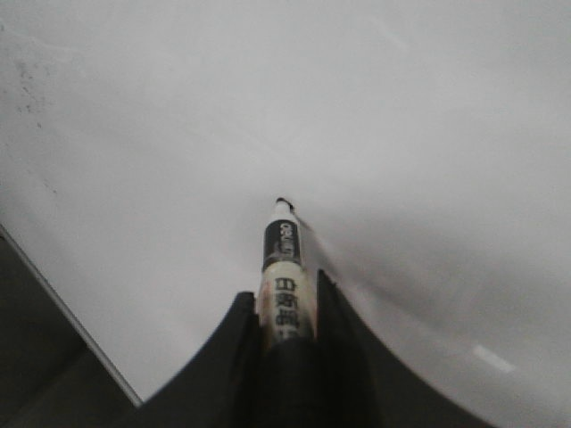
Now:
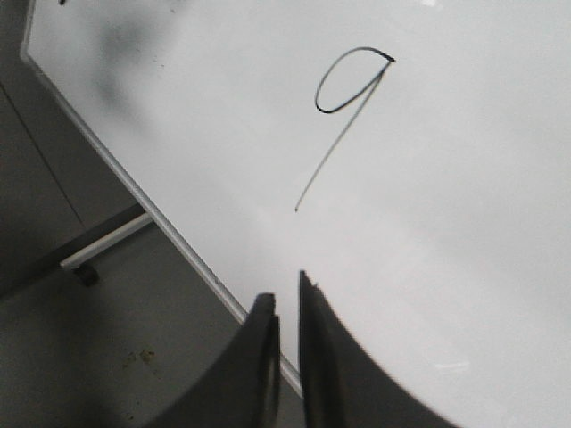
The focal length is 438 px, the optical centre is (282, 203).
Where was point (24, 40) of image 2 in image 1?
out of view
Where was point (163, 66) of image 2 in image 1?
[56, 192]
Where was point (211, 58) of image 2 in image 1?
[93, 185]
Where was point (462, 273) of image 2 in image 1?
out of view
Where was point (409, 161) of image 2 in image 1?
hidden
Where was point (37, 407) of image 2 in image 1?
out of view
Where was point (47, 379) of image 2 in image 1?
out of view
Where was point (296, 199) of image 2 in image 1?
hidden
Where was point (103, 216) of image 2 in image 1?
hidden
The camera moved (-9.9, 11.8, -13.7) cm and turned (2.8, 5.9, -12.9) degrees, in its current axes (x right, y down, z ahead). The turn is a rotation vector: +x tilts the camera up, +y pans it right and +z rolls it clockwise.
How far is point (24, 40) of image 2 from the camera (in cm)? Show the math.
Match in image 1: out of view, so can't triangulate
Depth: about 76.1 cm
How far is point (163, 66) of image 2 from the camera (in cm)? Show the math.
Match in image 1: (56, 192)
Lens distortion: small
With the camera's turn undone = (56, 192) rotated by (-2.8, -5.9, 12.9) degrees = (3, 155)
Shift in x = 3 - 163 = -160 px
Pixels from centre = 3 - 282 = -279 px
Depth = (focal length * move right - pixels from centre * move ahead) / shift = (438 * (-9.9) - (-279) * (-13.7)) / (-160) = (-4336.2 - 3822.3) / (-160) = -8158.5 / (-160) = 51.0 cm
